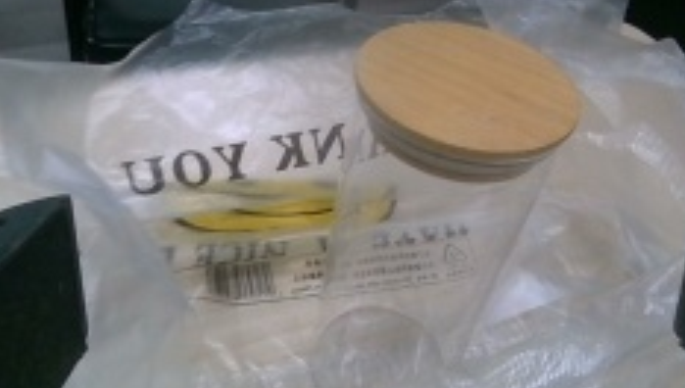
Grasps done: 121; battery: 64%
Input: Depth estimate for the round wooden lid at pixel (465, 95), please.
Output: Looks like 0.186 metres.
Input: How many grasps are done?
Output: 121 grasps
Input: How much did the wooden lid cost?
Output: Can't tell from the photo.
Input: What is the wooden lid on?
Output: A clear jar.
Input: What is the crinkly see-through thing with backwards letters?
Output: It is a clear plastic bag.
